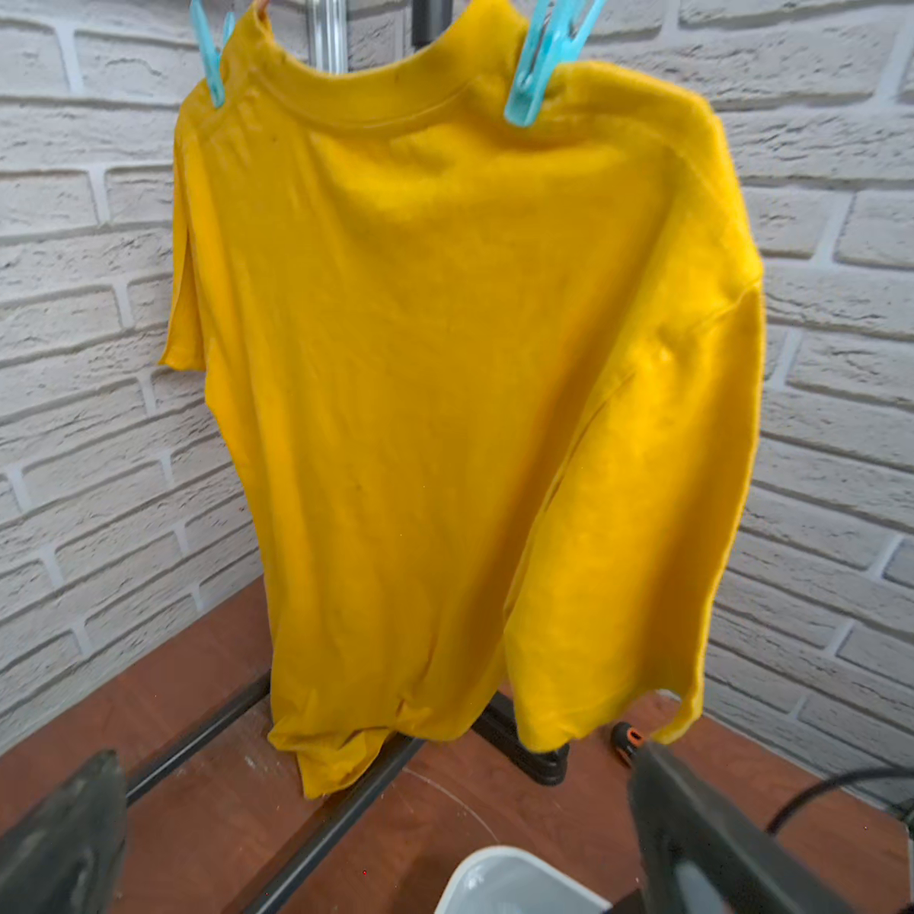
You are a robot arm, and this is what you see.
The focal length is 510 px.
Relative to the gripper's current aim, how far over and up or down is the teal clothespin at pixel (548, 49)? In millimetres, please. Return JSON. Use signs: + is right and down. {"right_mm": 60, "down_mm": -132}
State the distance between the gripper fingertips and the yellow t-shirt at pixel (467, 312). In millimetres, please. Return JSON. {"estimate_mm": 202}
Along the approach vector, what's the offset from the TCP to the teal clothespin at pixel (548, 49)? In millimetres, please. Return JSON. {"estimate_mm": 166}
